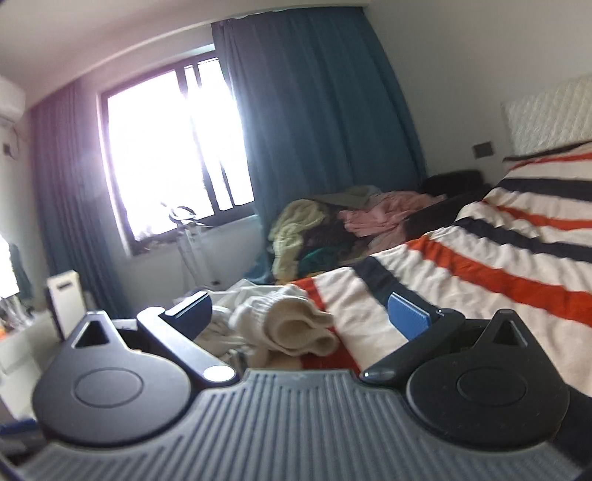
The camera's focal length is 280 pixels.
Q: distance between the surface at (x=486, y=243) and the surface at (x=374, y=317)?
around 41.1 centimeters

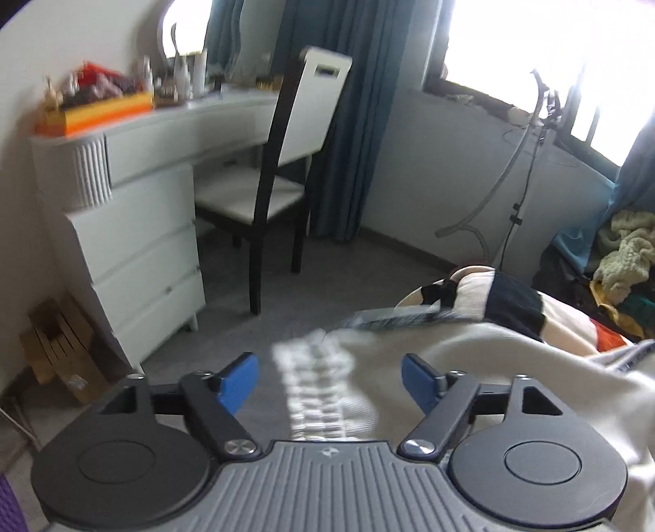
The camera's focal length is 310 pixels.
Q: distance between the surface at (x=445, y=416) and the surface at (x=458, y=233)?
around 155.5 centimeters

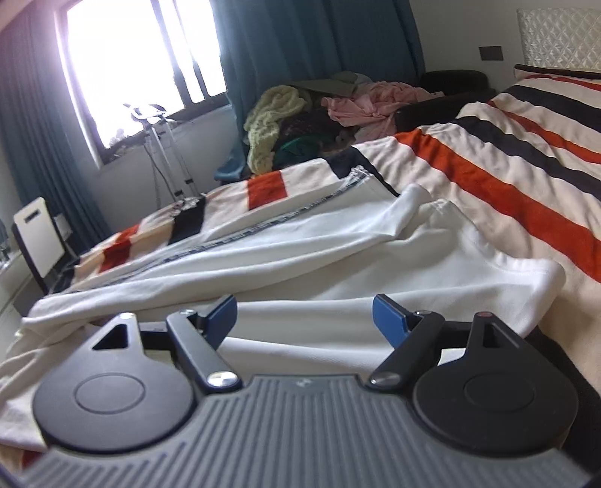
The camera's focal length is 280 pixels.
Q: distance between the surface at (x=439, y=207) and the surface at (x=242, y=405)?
around 36.0 centimeters

